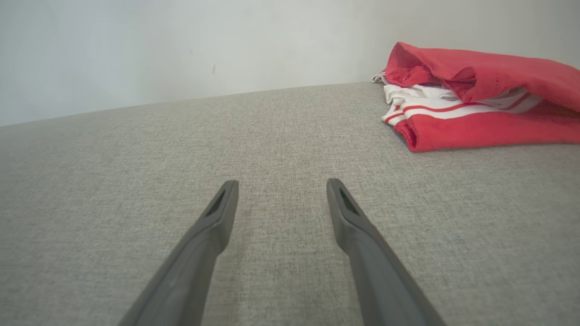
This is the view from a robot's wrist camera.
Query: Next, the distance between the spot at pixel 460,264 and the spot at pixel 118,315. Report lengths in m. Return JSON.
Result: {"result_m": 0.150}
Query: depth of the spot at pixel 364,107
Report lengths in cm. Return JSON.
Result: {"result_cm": 21.4}
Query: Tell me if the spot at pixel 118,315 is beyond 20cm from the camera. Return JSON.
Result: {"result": false}
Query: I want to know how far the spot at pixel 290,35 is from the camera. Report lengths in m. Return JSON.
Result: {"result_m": 0.388}
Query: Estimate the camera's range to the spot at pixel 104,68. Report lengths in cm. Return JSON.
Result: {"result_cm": 41.9}
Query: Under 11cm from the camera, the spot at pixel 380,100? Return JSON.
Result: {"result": false}
